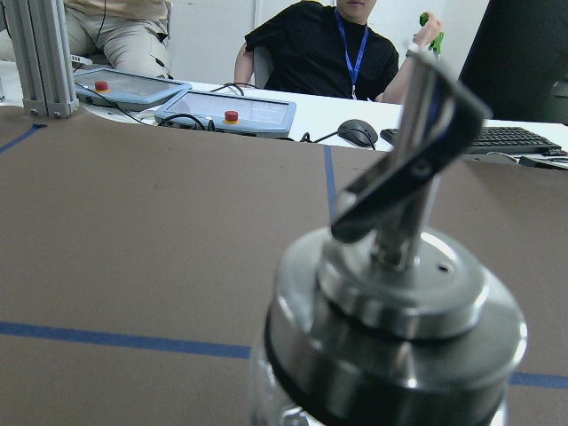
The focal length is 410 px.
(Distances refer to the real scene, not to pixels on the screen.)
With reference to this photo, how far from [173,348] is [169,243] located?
0.119 meters

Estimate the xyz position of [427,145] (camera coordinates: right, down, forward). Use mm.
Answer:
(24, -11, 68)

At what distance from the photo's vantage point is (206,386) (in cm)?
24.9

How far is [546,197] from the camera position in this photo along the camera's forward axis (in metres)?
0.538

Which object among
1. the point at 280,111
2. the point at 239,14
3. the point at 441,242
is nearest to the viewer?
the point at 441,242

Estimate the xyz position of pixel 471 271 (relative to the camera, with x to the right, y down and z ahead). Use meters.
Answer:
(0.038, 0.012, 0.084)

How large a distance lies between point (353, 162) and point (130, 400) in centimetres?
42.2

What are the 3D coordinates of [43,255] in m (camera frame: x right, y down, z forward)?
(-0.198, 0.036, 0.335)

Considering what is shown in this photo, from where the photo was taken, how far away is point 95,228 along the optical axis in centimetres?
37.5

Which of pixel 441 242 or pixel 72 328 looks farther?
pixel 72 328

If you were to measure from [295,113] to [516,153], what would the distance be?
54.7 cm

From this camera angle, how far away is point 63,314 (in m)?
0.285

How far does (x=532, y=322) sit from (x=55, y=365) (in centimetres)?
34.9

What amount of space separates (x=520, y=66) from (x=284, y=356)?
0.747m

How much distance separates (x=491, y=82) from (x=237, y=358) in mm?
629

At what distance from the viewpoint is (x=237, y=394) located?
0.246m

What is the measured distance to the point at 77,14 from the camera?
1.471 meters

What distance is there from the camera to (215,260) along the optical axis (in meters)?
0.354

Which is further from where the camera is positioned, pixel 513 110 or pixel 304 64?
pixel 304 64

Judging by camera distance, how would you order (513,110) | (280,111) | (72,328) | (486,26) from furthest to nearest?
(280,111), (513,110), (486,26), (72,328)

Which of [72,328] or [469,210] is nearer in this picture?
[72,328]

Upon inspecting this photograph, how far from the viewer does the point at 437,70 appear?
6.4 cm

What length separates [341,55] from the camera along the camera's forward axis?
4.905ft
